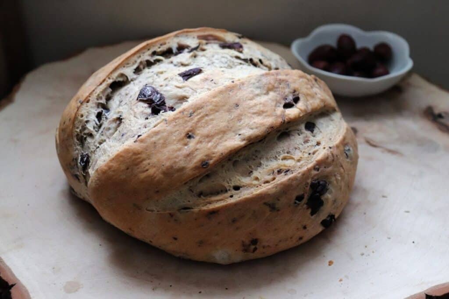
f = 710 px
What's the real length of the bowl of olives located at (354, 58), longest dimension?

104 mm

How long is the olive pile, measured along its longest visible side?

69 mm

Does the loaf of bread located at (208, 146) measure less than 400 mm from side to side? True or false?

true

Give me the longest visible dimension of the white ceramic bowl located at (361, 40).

105 mm

